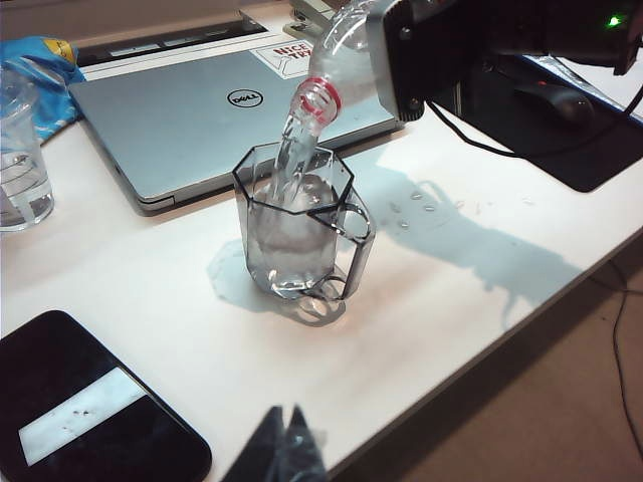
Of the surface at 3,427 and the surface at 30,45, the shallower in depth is the surface at 3,427.
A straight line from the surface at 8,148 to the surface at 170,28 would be 0.44 meters long.
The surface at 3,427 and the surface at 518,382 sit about 1.21 meters from each other.
